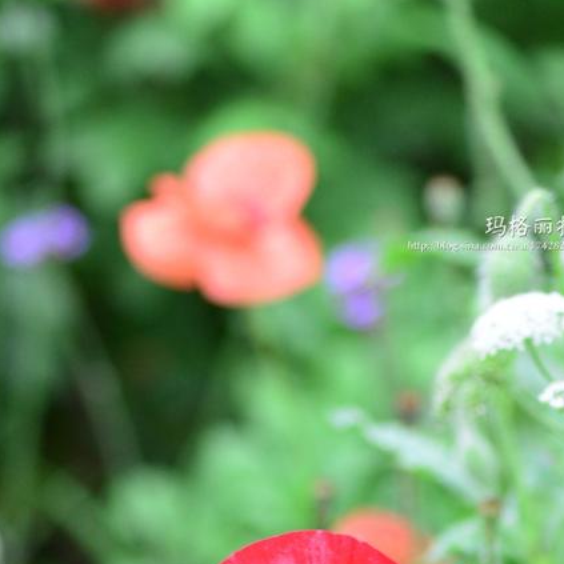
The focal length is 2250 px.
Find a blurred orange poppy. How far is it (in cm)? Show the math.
Pixel: (230, 222)
Edges: (128, 256), (310, 192)
Apparent size = √((310 - 128)² + (256 - 192)²) = 193 px
Actual size ≈ 7.7 cm
Distance = focal length × actual size / apparent size = 2250 × 7.7 / 193 = 89.8 cm
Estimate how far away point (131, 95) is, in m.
1.274
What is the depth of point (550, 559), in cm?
64.1
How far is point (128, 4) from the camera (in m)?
1.224
